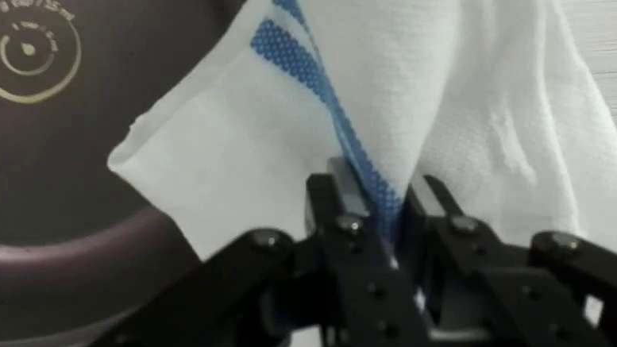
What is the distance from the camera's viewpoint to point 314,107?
6.47 inches

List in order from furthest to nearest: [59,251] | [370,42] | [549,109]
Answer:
[59,251] → [549,109] → [370,42]

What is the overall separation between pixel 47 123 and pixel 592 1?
0.359m

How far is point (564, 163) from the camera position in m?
0.172

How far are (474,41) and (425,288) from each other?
68mm

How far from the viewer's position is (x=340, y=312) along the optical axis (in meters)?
0.101

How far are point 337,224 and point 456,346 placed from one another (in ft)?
0.134

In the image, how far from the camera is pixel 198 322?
9.6 centimetres

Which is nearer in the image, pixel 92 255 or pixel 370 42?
pixel 370 42

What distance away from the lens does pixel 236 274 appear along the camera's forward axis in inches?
4.30

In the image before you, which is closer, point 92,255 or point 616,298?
point 616,298

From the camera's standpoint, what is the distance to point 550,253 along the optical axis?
0.408 feet

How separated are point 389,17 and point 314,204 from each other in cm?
5.1

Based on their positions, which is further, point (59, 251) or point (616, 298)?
point (59, 251)

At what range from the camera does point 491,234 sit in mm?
132

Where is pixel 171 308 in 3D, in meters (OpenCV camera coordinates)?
(-0.023, 0.023, 0.099)

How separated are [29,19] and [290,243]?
27.3 centimetres

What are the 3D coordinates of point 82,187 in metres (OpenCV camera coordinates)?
(-0.131, 0.008, 0.330)

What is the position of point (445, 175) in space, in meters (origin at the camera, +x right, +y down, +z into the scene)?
(0.038, 0.000, 0.167)

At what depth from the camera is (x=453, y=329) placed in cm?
12.6

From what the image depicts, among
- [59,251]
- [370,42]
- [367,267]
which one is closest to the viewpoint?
[367,267]

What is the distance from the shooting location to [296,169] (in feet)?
0.564
